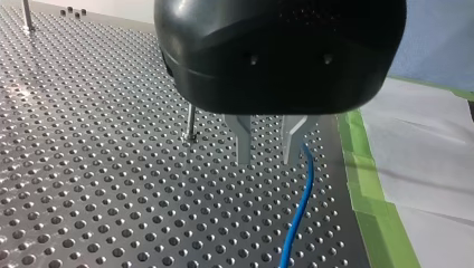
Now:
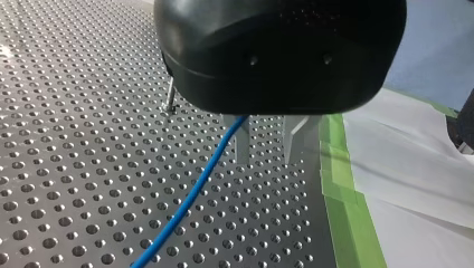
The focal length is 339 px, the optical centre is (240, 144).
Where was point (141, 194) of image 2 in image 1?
[175, 235]
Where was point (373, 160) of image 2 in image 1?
[400, 163]
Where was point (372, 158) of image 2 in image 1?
[398, 161]
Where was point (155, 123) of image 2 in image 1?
[179, 155]
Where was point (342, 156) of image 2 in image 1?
[368, 165]
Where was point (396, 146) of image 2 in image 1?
[421, 144]
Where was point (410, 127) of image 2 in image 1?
[433, 120]
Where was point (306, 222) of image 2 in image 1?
[341, 243]
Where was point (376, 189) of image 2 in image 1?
[406, 196]
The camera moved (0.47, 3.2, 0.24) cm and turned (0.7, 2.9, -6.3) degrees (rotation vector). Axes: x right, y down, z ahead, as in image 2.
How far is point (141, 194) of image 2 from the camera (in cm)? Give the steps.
Same point in image 1: (175, 235)
Lens distortion: small
Corrected for the turn = (175, 235) rotated by (-0.7, -2.9, 6.3) degrees = (147, 232)
Shift in y = 232 - 194 = 38 px
Pixels from centre = 232 - 144 = 88 px
Depth = (focal length * move down - pixels from centre * move ahead) / shift = (339 * 3.2 - 88 * 0.24) / 38 = (1084.8 - 21.12) / 38 = 1063.68 / 38 = 28.0 cm
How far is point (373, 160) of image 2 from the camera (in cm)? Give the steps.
Same point in image 1: (400, 163)
Lens distortion: small
Corrected for the turn = (400, 163) rotated by (-0.7, -2.9, 6.3) degrees = (376, 183)
Shift in y = 183 - 160 = 23 px
Pixels from centre = 183 - 144 = 39 px
Depth = (focal length * move down - pixels from centre * move ahead) / shift = (339 * 3.2 - 39 * 0.24) / 23 = (1084.8 - 9.36) / 23 = 1075.44 / 23 = 46.8 cm
